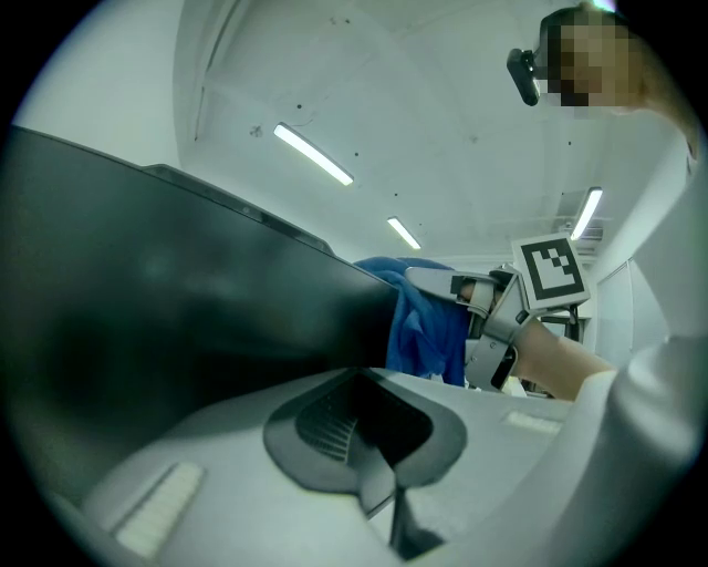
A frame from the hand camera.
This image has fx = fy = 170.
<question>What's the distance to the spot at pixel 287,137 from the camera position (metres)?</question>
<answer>1.46</answer>
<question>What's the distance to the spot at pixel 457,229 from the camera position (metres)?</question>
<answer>3.16</answer>
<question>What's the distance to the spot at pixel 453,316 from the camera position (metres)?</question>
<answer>0.16</answer>
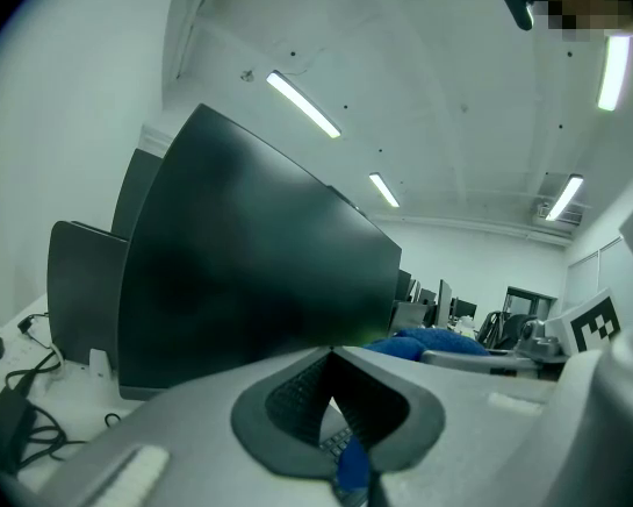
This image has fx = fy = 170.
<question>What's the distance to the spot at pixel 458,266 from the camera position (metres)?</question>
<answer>2.99</answer>
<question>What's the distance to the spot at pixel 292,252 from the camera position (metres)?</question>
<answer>0.24</answer>
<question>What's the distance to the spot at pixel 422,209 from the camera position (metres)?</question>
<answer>3.81</answer>
